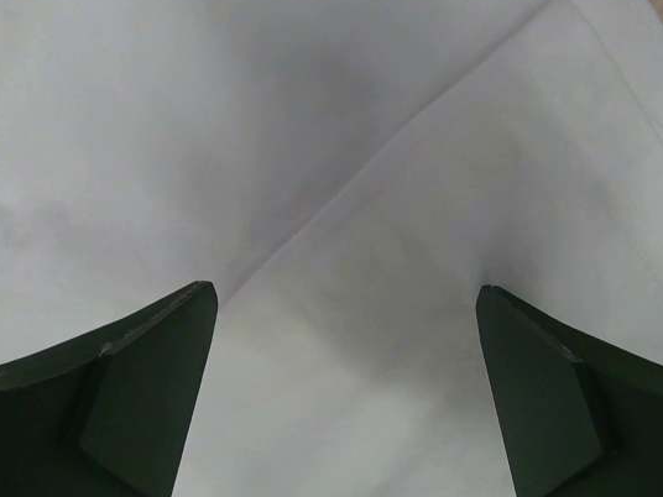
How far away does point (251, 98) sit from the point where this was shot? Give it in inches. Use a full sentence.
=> The distance between the lens and point (251, 98) is 6.1 in.
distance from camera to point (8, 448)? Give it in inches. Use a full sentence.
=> Point (8, 448) appears at a camera distance of 2.5 in.
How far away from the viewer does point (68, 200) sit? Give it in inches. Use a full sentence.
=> From the viewpoint of this photo, point (68, 200) is 7.5 in away.
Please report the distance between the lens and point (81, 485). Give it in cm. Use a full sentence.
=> In this image, the depth of point (81, 485) is roughly 8.1 cm.
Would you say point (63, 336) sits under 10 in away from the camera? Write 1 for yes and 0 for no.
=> 1
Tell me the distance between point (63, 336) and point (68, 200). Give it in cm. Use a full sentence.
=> In the real scene, point (63, 336) and point (68, 200) are separated by 6.5 cm, point to point.
